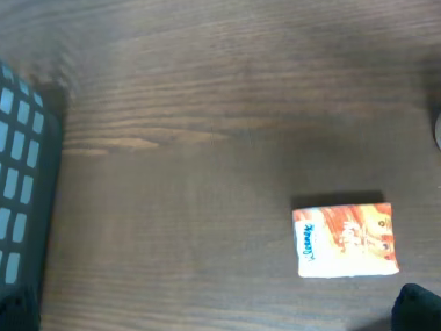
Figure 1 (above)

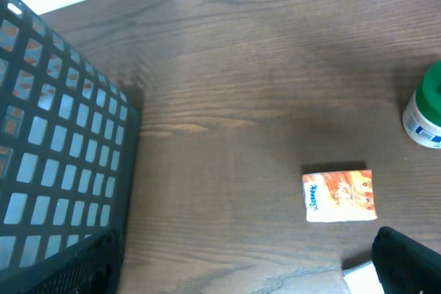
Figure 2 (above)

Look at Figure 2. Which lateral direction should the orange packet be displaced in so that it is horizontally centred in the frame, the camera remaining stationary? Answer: left
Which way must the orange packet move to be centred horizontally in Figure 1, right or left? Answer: left
